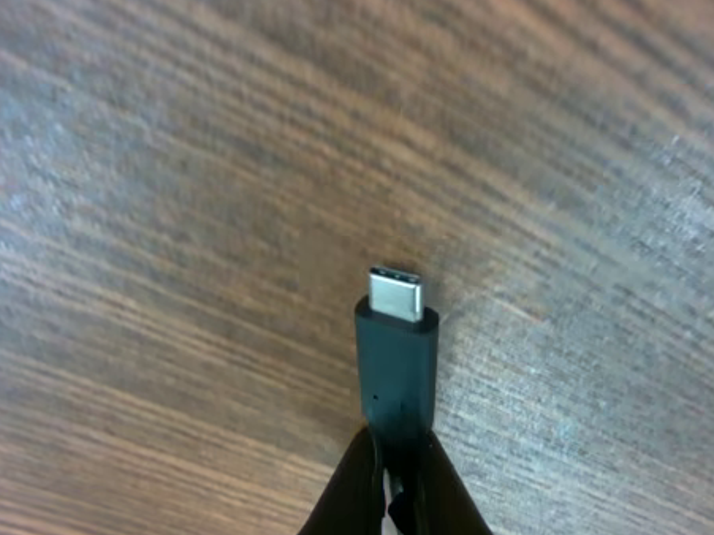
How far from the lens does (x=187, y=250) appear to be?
7.6 cm

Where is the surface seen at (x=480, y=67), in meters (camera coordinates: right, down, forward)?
(0.015, -0.024, 0.060)

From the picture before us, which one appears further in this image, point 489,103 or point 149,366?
point 149,366

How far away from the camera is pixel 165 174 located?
0.070 m

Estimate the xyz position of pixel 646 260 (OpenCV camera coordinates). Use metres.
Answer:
(0.042, -0.001, 0.072)

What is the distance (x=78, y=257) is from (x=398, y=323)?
0.156 ft

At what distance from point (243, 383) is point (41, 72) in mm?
53

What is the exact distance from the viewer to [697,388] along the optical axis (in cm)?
8.4

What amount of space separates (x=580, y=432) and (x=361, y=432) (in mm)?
40

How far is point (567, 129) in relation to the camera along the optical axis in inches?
2.49

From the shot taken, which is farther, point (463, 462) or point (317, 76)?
point (463, 462)

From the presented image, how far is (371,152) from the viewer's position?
6.6cm

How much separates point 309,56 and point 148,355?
55mm

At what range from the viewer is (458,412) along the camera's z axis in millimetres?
89

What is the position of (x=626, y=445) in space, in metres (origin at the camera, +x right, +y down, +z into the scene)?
(0.050, 0.033, 0.092)

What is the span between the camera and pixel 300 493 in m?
0.103

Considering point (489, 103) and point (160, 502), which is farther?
point (160, 502)

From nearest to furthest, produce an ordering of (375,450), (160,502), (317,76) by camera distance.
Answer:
1. (317,76)
2. (375,450)
3. (160,502)

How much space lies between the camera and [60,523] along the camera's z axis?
0.366 feet

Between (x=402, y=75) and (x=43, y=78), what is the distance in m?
0.043

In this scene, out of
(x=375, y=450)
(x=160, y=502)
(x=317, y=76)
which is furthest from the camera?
(x=160, y=502)

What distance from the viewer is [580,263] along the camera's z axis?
2.87 inches

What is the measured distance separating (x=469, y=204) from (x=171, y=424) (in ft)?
0.216
